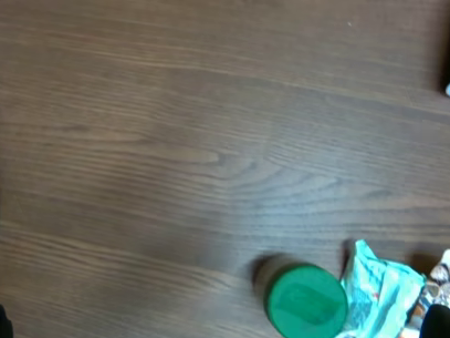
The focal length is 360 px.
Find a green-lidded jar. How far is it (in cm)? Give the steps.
Pixel: (299, 289)
Edge pixels: (270, 319), (333, 277)
Apparent span = sqrt((333 - 270)^2 + (319 - 277)^2) = 76 px
Physical span: about 6.2 cm
Depth = focal length * physical span / apparent span = 360 * 6.2 / 76 = 29.4 cm
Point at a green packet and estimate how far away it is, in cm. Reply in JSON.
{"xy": [383, 284], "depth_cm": 33.9}
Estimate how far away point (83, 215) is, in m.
0.389
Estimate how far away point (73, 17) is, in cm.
40.1
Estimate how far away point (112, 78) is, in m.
0.396
